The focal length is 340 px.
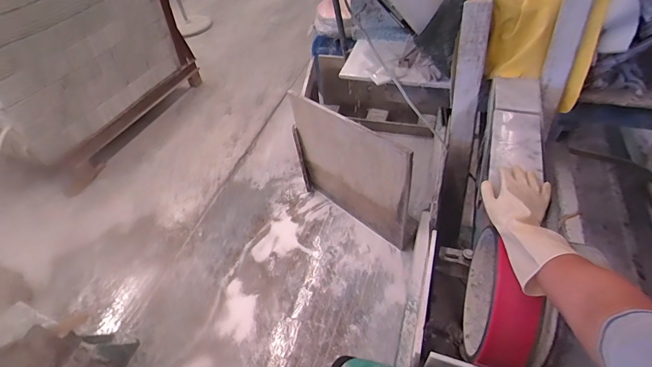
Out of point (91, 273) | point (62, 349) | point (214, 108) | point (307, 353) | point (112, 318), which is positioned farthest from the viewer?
point (214, 108)

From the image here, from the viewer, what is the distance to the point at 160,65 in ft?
6.584

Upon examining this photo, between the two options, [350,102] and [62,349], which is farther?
[350,102]

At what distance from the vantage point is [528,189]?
1.981 ft

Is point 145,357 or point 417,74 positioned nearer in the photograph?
point 417,74

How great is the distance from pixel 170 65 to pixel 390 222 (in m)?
1.651

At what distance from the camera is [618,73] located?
82.9cm

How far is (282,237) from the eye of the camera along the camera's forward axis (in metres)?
1.542

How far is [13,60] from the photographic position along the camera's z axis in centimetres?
139.1

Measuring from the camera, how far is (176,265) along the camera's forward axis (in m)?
1.484

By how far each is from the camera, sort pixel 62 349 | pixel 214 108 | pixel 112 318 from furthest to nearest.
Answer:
pixel 214 108
pixel 112 318
pixel 62 349

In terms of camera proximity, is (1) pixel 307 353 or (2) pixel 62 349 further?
(1) pixel 307 353

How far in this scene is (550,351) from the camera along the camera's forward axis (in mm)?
549

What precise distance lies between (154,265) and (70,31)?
44.68 inches

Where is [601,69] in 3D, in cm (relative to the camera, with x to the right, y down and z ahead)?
(71.4, -29.4, 88.0)

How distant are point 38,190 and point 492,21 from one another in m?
2.001

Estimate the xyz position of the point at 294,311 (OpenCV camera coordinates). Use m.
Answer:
(-0.122, 0.495, 1.310)

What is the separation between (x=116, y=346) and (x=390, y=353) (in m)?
0.973

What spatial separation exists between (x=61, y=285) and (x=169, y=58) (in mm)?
1341

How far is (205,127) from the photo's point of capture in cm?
206.9

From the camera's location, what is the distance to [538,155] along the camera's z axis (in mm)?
705

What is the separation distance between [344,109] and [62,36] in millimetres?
1368

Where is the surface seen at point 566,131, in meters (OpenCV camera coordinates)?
(0.767, -0.165, 1.086)
